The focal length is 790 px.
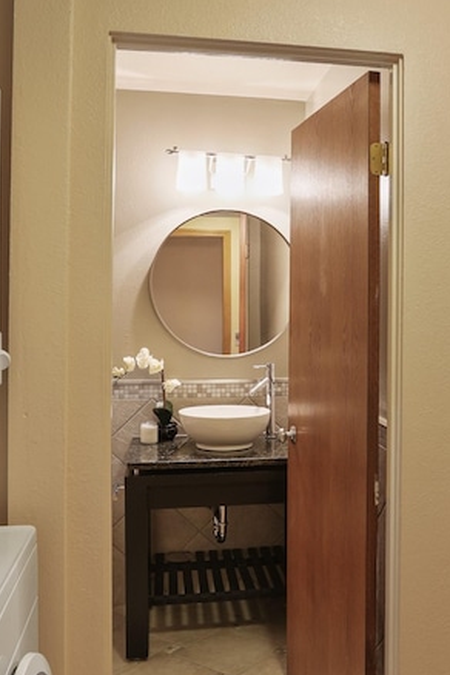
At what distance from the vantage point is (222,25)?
199 cm

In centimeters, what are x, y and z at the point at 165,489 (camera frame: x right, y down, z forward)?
(-23, 60, 331)

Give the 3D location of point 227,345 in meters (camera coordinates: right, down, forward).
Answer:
(0.02, 0.04, 4.05)

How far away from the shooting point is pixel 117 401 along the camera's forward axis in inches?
157

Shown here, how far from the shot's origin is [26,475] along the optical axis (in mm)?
1978

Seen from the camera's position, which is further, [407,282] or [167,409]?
[167,409]

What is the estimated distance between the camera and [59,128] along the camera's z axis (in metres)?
1.94

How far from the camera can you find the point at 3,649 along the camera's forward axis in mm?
1558

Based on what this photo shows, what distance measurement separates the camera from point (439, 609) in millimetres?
2161

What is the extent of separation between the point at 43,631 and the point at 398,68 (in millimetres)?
1679

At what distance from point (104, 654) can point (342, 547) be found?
78 cm

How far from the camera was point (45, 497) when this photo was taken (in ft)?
6.51

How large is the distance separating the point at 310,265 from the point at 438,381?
837mm

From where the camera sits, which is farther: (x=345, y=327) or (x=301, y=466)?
(x=301, y=466)

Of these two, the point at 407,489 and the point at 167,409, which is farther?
the point at 167,409

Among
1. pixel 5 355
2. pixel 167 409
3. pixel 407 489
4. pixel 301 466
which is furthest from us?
pixel 167 409

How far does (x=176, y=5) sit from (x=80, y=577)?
1.44 m

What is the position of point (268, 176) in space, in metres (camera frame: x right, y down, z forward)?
(0.23, -0.83, 4.00)

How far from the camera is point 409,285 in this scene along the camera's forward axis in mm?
2089

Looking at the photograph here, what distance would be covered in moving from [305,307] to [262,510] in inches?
61.7

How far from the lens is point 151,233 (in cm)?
399

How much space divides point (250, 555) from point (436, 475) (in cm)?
207

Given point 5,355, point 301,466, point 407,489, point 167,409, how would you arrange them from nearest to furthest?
1. point 5,355
2. point 407,489
3. point 301,466
4. point 167,409
